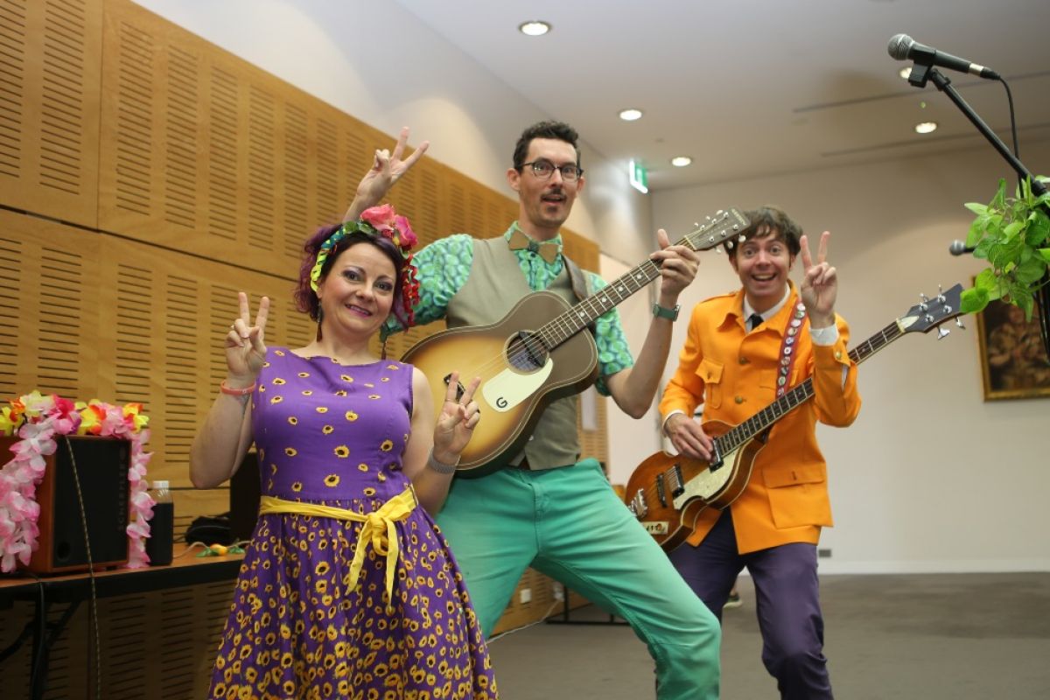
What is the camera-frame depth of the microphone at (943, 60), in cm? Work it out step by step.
Edges: (887, 49), (998, 74)
Physical span parallel to the image plane ≈ 28.6 cm
Span in pixels = √((998 - 887)² + (74 - 49)²) = 114 px
Focal length ≈ 960 px
Depth = focal length · physical span / span in pixels = 960 · 28.6 / 114 = 240.8 cm
